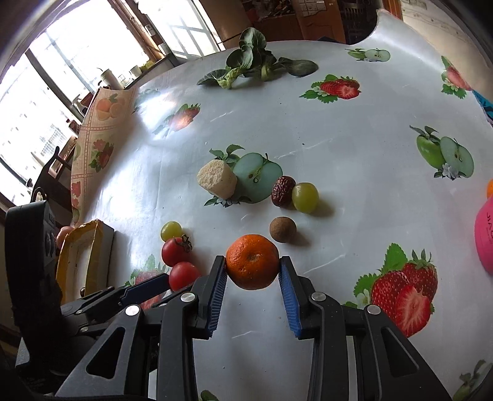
Not the length, the width: how wide is the orange @ <252, 258>, in centimetres?
=> 3.2 cm
What is the true 3D distance from the orange @ <252, 258> to the red cherry tomato @ <184, 273>, in centimetres?
=> 7.9 cm
distance from camera to the orange @ <252, 258>, in centimetres?
=> 11.0 cm
